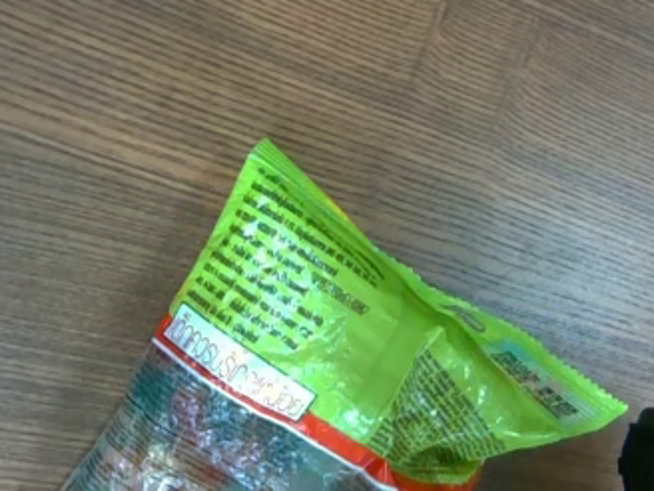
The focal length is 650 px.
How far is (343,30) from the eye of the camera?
0.21 m

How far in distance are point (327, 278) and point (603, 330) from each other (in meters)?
0.14

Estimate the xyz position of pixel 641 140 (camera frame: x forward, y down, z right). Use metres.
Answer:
(0.255, -0.041, 0.123)

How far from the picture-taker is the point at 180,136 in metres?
0.20

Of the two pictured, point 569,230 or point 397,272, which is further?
point 569,230

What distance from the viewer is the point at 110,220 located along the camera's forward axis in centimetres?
20.2

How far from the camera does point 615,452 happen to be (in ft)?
0.95

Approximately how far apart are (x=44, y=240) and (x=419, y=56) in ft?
0.45

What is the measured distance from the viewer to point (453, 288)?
0.24m

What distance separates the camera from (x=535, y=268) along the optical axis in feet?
0.83

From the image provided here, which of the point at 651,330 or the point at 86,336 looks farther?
the point at 651,330

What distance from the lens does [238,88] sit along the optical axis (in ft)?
0.67

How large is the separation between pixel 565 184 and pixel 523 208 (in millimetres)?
20

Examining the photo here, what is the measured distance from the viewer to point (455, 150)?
0.23 m

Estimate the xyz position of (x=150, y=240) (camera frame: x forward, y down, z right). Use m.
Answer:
(0.207, -0.002, -0.057)

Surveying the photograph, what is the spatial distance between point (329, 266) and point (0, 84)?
11.0cm

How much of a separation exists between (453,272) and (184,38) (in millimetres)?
126

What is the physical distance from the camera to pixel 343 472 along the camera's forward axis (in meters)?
0.20

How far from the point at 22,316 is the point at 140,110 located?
74mm

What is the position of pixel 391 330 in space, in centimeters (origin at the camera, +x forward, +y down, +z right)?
(19.5, 2.5, 1.9)

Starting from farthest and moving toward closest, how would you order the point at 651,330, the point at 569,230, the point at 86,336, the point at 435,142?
1. the point at 651,330
2. the point at 569,230
3. the point at 435,142
4. the point at 86,336

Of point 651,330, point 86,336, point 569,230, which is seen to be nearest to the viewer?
point 86,336

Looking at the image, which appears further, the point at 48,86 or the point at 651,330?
the point at 651,330
